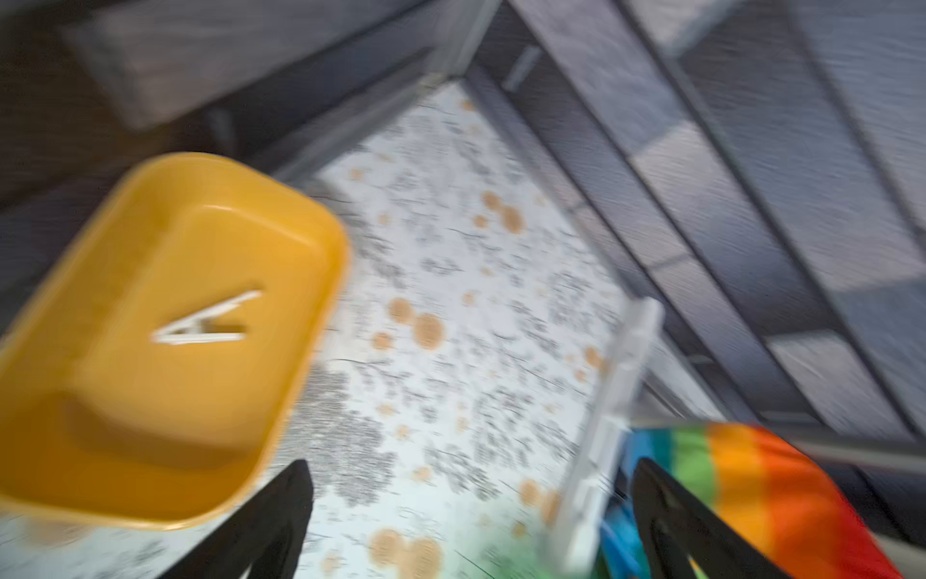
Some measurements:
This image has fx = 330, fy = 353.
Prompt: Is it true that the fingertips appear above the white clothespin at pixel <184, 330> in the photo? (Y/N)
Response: N

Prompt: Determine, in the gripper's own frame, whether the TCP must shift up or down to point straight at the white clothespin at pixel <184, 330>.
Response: down

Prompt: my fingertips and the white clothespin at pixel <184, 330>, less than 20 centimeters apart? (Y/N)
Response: N

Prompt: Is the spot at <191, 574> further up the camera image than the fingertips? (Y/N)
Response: N

